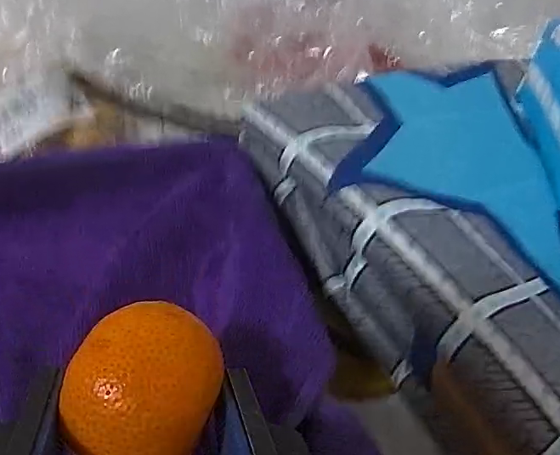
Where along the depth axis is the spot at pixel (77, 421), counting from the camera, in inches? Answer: 3.6 in.
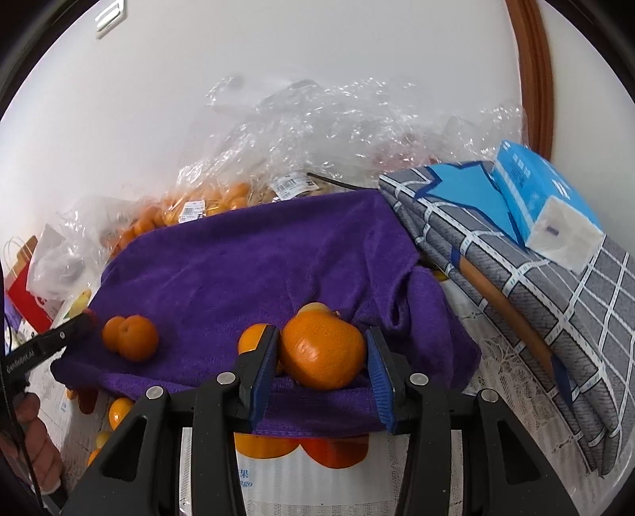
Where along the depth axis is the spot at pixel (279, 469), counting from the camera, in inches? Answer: 4.0 in.
